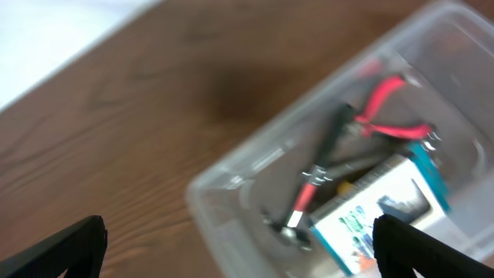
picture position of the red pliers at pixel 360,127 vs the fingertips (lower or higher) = higher
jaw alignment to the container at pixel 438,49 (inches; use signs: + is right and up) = +9.5, +1.4
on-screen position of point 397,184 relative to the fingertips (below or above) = above
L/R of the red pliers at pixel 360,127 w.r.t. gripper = right
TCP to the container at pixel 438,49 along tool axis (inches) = 10.5
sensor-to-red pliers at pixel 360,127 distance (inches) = 12.5
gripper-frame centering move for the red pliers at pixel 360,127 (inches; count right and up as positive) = +5.6, -2.1
